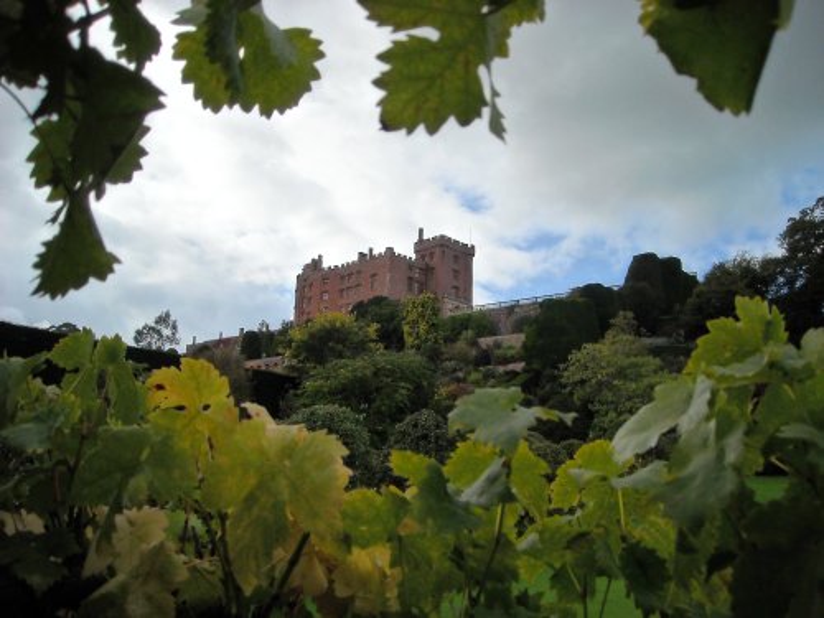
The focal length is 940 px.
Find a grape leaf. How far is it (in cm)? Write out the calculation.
Position in the image: (276, 491)
Edges: (233, 566), (313, 432)
Size in pixels = sqrt((313 - 233)**2 + (566 - 432)**2) = 156 px
Actual size ~ 16.4 cm
Depth = focal length * actual size / size in pixels = 940 * 16.4 / 156 = 98.8 cm
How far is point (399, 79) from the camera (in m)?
0.836
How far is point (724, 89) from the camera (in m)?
0.707
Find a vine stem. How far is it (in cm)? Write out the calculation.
Position in the image: (491, 552)
Edges: (473, 603), (505, 505)
Size in pixels = sqrt((505 - 473)**2 + (603 - 505)**2) = 103 px
Actual size ~ 11.2 cm
Depth = focal length * actual size / size in pixels = 940 * 11.2 / 103 = 102.2 cm
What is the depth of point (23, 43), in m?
0.729
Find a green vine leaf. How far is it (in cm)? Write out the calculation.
Position in the image: (73, 252)
Edges: (56, 297), (88, 196)
Size in pixels = sqrt((88 - 56)**2 + (297 - 196)**2) = 106 px
Actual size ~ 9.2 cm
Depth = focal length * actual size / size in pixels = 940 * 9.2 / 106 = 81.6 cm
